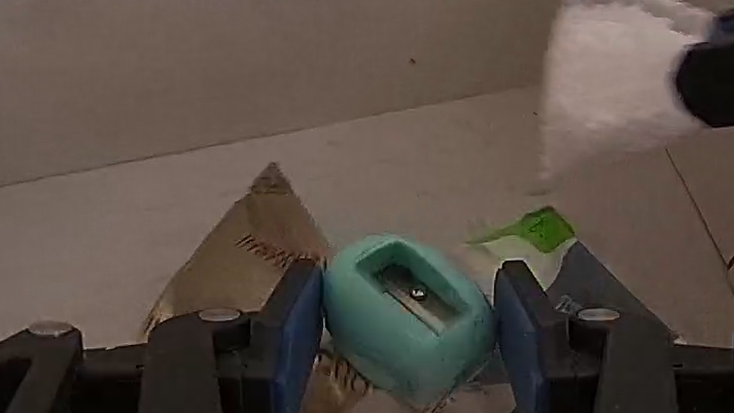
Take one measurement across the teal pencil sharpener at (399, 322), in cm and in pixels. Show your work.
Actual size ≈ 2.7 cm
Endpoints: (357, 370), (451, 264)
Apparent size = √((451 - 357)² + (370 - 264)²) = 142 px
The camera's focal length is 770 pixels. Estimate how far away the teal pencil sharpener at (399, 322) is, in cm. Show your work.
Distance from the camera = focal length · actual size / apparent size = 770 · 2.7 / 142 = 14.6 cm
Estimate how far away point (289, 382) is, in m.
0.106
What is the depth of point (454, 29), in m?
0.284
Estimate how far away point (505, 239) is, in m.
0.224
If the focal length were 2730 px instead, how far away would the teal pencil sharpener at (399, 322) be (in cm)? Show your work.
Distance from the camera = focal length · actual size / apparent size = 2730 · 2.7 / 142 = 51.9 cm
